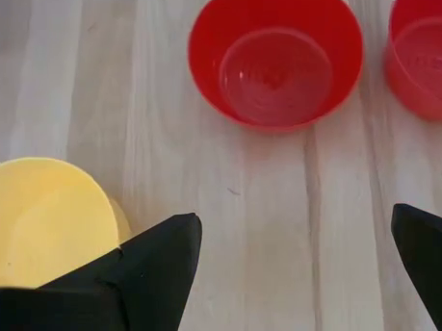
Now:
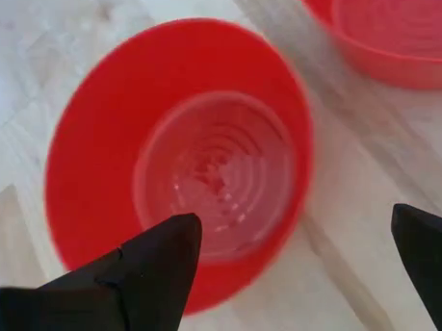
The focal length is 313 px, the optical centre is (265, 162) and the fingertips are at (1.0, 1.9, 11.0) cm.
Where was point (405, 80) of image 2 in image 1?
[405, 99]
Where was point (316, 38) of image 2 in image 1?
[377, 49]
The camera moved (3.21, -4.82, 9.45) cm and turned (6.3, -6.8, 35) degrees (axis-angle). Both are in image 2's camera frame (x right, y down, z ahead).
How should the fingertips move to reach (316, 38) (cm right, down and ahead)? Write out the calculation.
Match in image 1: (377, 49)
Lens distortion: small, but the shift is too small to rely on once the turn is undone
Estimated depth ≈ 16.3 cm
Right of the camera = (x - centre x) × depth / focal length = (316 - 265) × 16.3 / 313 = 2.7 cm
Down from the camera = (y - centre y) × depth / focal length = (38 - 162) × 16.3 / 313 = -6.5 cm
Offset = (right, down, depth) - fingertips = (2.7, -6.5, 16.3) - (1.0, 1.9, 11.0) = (1.7, -8.4, 5.3) cm
Between the fingers? no
